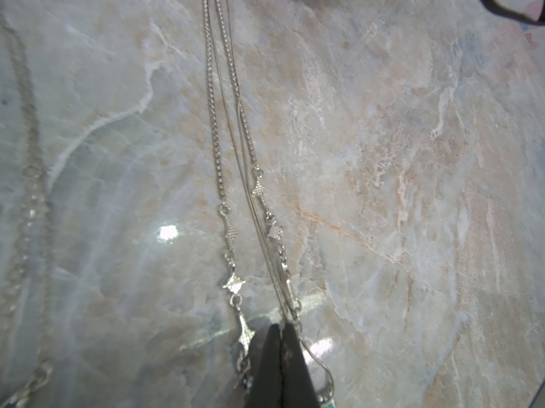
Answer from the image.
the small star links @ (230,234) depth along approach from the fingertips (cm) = 2.2
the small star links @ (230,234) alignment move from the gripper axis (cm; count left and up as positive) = 2.2, 2.8
